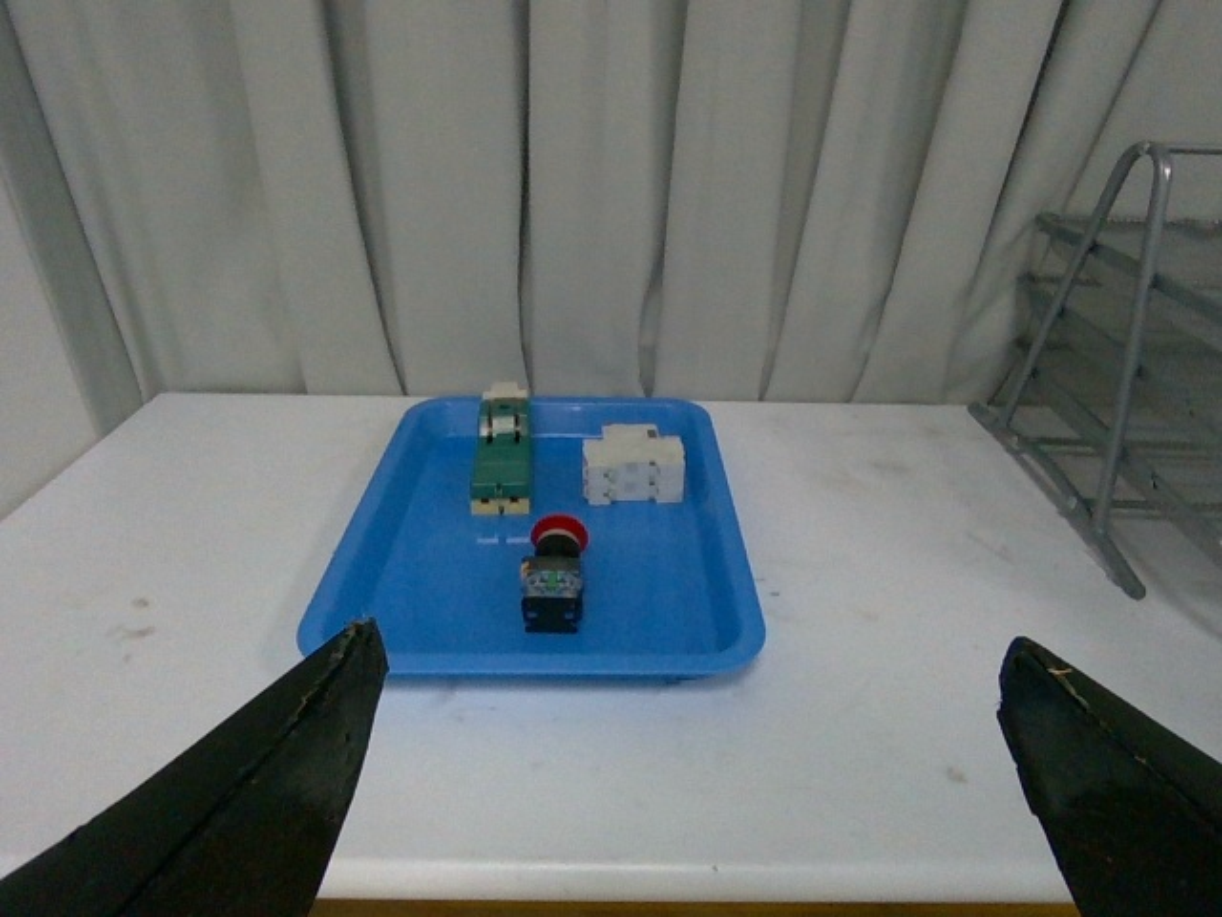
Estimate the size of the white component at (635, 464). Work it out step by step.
Physical size ≈ 7.7 cm
Opposite edges: (583, 464), (684, 464)
Size in pixels = 684 - 583 = 101 px
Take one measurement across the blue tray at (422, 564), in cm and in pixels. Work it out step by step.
Physical size ≈ 26.1 cm
Opposite edges: (343, 535), (740, 540)
Size in pixels = √((740 - 343)² + (540 - 535)²) = 397 px
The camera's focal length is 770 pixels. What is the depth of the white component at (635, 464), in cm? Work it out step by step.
Distance = focal length × physical size / size in pixels = 770 × 7.7 / 101 = 58.7 cm
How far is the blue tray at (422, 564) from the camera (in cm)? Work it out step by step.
Distance = focal length × physical size / size in pixels = 770 × 26.1 / 397 = 50.6 cm
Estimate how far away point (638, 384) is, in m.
0.723
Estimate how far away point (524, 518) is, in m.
0.575
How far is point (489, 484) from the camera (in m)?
0.568
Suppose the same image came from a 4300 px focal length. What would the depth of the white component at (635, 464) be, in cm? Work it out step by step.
Distance = focal length × physical size / size in pixels = 4300 × 7.7 / 101 = 327.8 cm
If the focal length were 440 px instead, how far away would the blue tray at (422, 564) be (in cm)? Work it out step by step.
Distance = focal length × physical size / size in pixels = 440 × 26.1 / 397 = 28.9 cm
